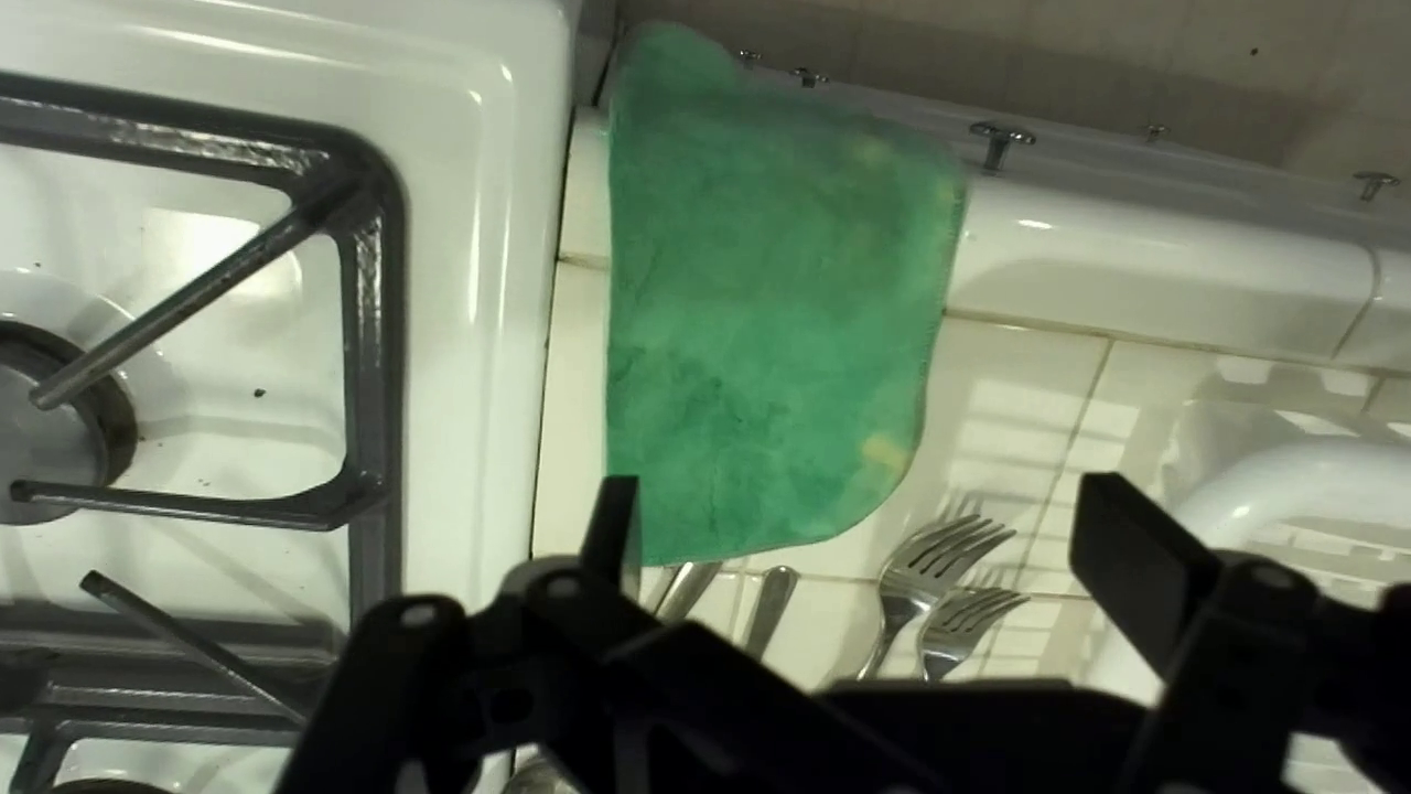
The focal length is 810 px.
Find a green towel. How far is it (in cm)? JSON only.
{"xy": [790, 200], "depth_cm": 24.3}
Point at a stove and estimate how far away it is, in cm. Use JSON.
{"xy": [281, 158], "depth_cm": 22.6}
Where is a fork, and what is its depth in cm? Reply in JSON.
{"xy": [928, 564], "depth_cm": 31.2}
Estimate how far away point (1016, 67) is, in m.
1.108
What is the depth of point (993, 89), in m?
1.118
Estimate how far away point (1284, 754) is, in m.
0.075
